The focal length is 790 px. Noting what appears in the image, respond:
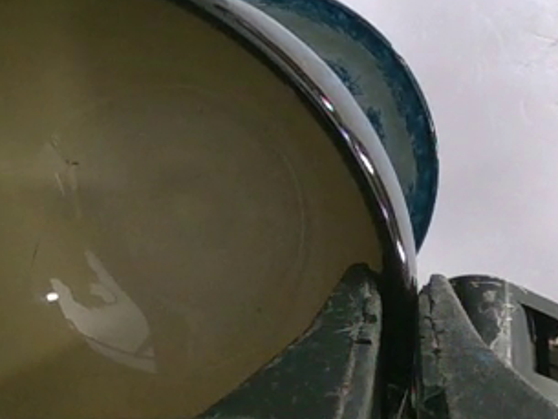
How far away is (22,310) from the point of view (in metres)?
0.18

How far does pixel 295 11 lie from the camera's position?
247 mm

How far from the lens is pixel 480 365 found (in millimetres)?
94

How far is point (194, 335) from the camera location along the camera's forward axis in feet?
0.56

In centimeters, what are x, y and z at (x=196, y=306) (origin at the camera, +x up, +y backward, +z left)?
(-2.0, -17.1, 1.6)

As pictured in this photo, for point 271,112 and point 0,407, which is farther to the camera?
point 0,407

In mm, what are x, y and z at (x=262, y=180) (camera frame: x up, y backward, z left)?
(6, -155, 3)

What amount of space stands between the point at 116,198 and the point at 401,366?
0.238 ft

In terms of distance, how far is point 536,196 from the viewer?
0.66m

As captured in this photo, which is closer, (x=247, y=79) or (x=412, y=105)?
(x=247, y=79)

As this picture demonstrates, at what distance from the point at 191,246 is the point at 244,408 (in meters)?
0.09

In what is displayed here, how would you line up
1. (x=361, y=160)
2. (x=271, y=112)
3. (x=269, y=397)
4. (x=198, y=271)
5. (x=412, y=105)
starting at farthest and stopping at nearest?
(x=412, y=105) > (x=198, y=271) > (x=271, y=112) > (x=361, y=160) > (x=269, y=397)

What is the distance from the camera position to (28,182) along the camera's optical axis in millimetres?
170

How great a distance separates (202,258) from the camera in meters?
0.17

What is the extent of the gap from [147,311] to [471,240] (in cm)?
54.8

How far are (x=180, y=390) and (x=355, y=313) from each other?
2.66 inches

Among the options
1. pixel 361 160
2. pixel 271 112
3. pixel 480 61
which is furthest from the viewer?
pixel 480 61

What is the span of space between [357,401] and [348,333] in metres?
0.02

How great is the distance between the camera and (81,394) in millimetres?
178

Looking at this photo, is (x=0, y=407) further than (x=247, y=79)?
Yes

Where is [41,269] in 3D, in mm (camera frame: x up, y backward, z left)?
(-13, -178, 49)

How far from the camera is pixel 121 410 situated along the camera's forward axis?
6.91 inches

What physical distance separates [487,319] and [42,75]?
0.29m
